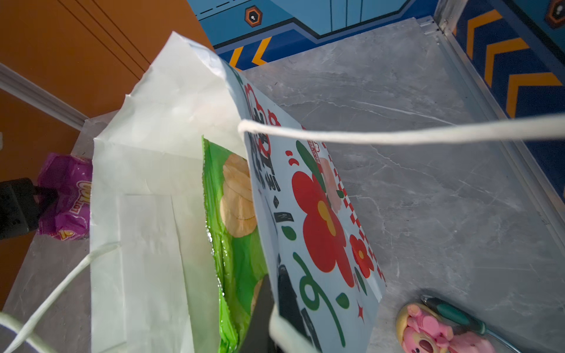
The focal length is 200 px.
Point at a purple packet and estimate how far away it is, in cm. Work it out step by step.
Pixel: (65, 174)
Edge pixels: (61, 239), (66, 155)
Span in pixels = √((66 - 61)² + (239 - 155)²) = 84 px
Physical span ≈ 13.8 cm
Distance = focal length · physical span / span in pixels = 200 · 13.8 / 84 = 32.9 cm
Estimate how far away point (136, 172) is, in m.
0.171
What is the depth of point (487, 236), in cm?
28.8
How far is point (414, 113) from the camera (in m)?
0.393
